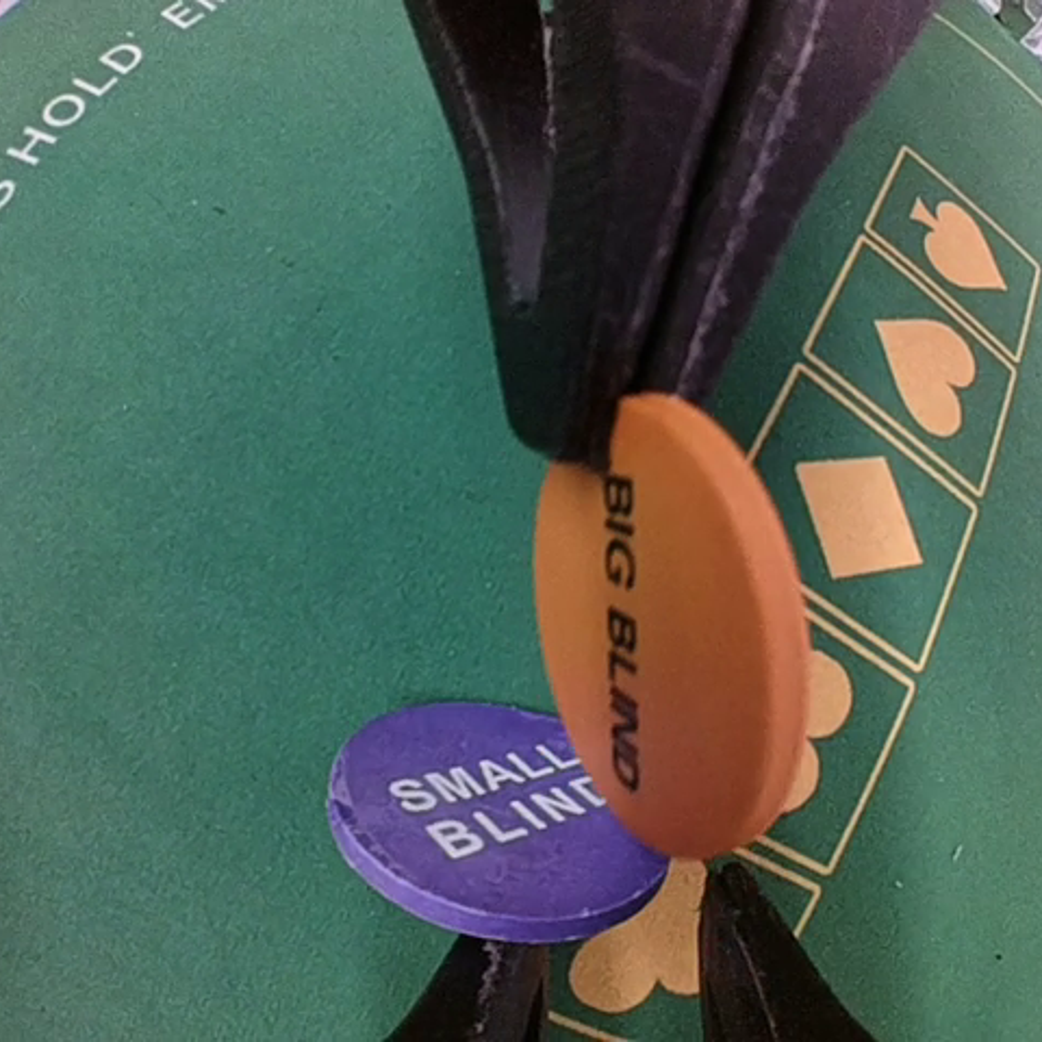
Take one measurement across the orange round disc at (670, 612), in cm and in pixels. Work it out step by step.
Real size: about 4.3 cm
Edge pixels: (638, 395), (707, 855)
Apparent size = sqrt((707 - 638)^2 + (855 - 395)^2) = 465 px
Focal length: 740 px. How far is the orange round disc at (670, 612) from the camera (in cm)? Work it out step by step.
Distance from the camera = focal length * real size / apparent size = 740 * 4.3 / 465 = 6.8 cm
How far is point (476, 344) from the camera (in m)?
0.128
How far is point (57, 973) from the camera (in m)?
0.081
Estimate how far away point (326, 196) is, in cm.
12.6
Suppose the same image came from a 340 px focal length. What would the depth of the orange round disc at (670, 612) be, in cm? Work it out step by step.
Distance from the camera = focal length * real size / apparent size = 340 * 4.3 / 465 = 3.1 cm
